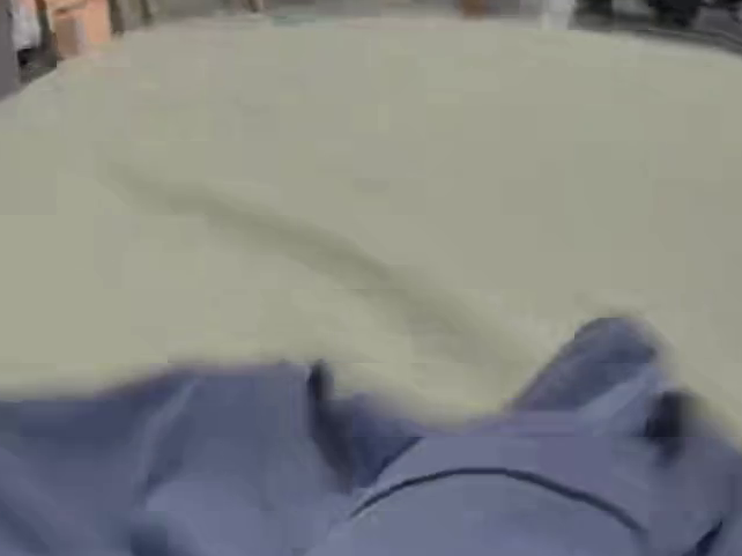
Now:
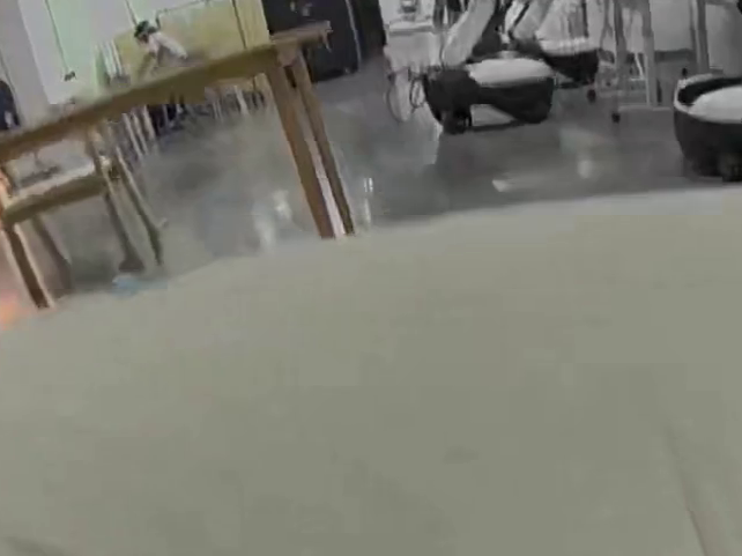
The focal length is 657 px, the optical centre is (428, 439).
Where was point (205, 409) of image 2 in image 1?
[422, 111]
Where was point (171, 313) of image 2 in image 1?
[354, 39]
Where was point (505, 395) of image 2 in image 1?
out of view
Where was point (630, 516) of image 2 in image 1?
out of view
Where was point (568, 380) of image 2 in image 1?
out of view
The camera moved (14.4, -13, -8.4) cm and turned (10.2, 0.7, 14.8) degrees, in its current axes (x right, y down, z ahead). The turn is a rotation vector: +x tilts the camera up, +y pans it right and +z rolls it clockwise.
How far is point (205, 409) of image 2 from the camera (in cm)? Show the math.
Same point in image 1: (422, 111)
Lens distortion: too large to triangulate
Depth by eye ≈ 59.1 cm
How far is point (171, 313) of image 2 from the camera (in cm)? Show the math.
Same point in image 1: (354, 39)
Lens distortion: too large to triangulate
Depth by eye ≈ 80.2 cm
